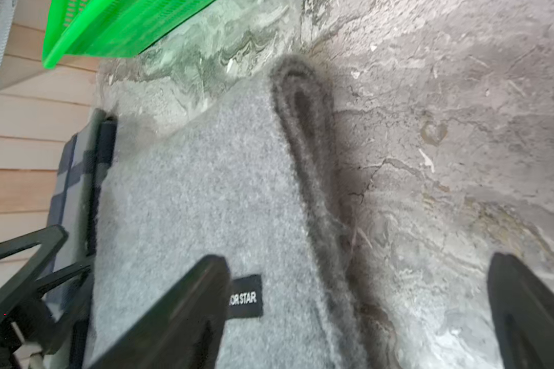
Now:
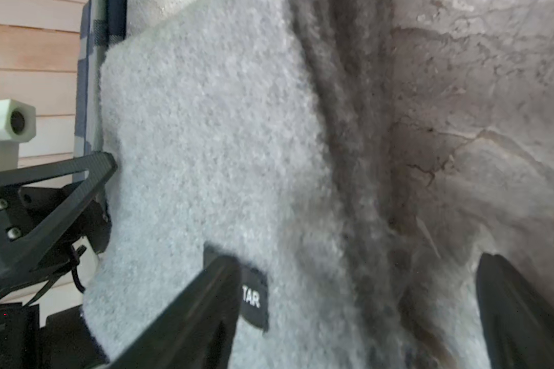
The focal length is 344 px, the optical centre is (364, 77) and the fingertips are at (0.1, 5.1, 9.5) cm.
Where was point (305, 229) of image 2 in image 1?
[286, 227]
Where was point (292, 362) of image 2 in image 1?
[280, 327]
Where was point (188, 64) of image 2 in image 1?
[201, 151]
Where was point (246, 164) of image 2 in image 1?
[243, 207]
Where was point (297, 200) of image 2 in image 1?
[280, 211]
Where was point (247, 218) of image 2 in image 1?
[245, 245]
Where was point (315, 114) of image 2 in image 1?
[289, 154]
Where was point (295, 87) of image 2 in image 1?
[277, 141]
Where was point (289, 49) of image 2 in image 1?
[273, 121]
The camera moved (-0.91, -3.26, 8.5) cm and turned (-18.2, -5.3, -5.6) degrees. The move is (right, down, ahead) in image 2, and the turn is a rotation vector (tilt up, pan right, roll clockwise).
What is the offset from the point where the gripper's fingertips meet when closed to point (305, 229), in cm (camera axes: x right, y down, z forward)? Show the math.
Match in image 1: (286, 227)
Lens distortion: small
Corrected for the turn = (286, 227) rotated by (18.2, 5.3, 5.6) degrees = (316, 102)
Parallax in y = 102 - 229 = -127 px
Pixels from centre = 102 - 77 = 25 px
Depth = (focal length * move down - pixels from centre * move ahead) / parallax = (344 * (-3.26) - 25 * 8.5) / (-127) = (-1121.44 - 212.5) / (-127) = -1333.94 / (-127) = 10.5 cm
Right of the camera: about -1.8 cm
Down from the camera: about 4.3 cm
From the fingertips = (right, down, depth) - fingertips = (-1.8, 4.3, 10.5) - (0.1, 5.1, 9.5) = (-1.9, -0.8, 1.0) cm
Between the fingers? maybe
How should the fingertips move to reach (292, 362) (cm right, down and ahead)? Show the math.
Match in image 1: (280, 327)
Lens distortion: small
Corrected for the turn = (280, 327) rotated by (18.2, 5.3, 5.6) degrees = (308, 179)
Parallax in y = 179 - 362 = -183 px
Pixels from centre = 179 - 77 = 102 px
Depth = (focal length * move down - pixels from centre * move ahead) / parallax = (344 * (-3.26) - 102 * 8.5) / (-183) = (-1121.44 - 867) / (-183) = -1988.44 / (-183) = 10.9 cm
Right of the camera: about -2.3 cm
Down from the camera: about 8.4 cm
From the fingertips = (right, down, depth) - fingertips = (-2.3, 8.4, 10.9) - (0.1, 5.1, 9.5) = (-2.4, 3.3, 1.4) cm
Between the fingers? no
